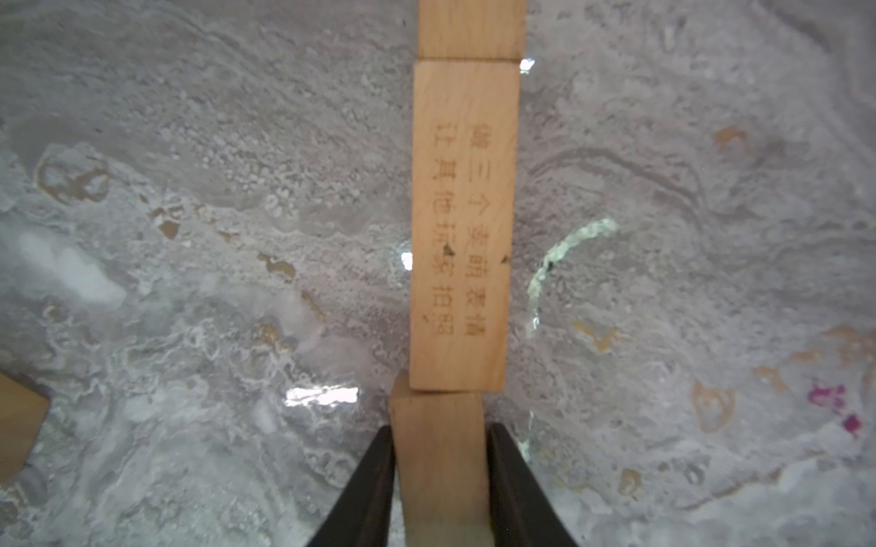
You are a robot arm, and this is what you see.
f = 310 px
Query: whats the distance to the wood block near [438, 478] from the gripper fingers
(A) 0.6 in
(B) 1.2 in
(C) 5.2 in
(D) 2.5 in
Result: A
